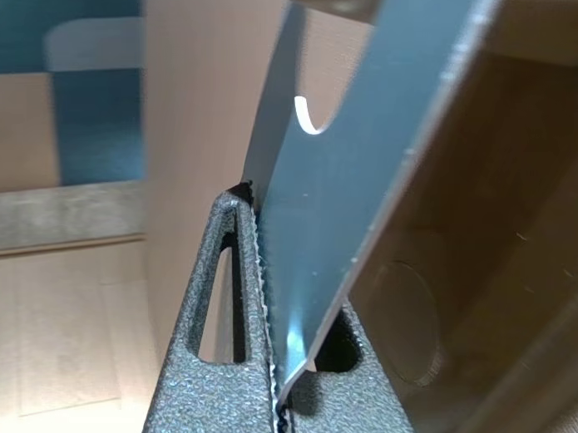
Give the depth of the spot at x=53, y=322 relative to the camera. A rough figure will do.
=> 116cm
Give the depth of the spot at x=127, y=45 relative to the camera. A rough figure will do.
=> 218cm
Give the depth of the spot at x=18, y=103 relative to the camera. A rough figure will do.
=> 176cm
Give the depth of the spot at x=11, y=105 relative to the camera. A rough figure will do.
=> 174cm
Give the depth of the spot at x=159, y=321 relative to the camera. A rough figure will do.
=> 106cm
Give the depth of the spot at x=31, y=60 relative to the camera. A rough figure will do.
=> 198cm
